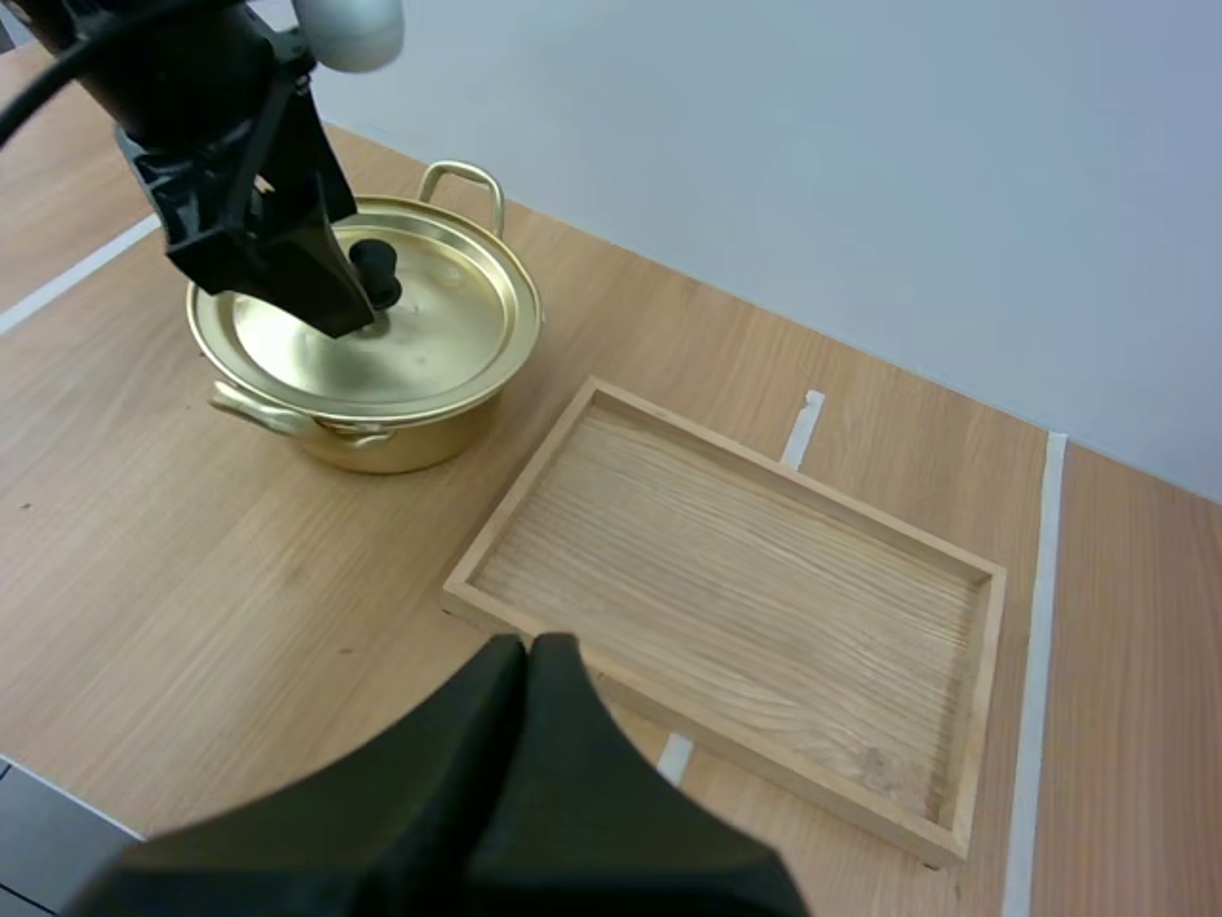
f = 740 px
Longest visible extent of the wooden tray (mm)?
257
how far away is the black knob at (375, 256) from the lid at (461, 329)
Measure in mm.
53
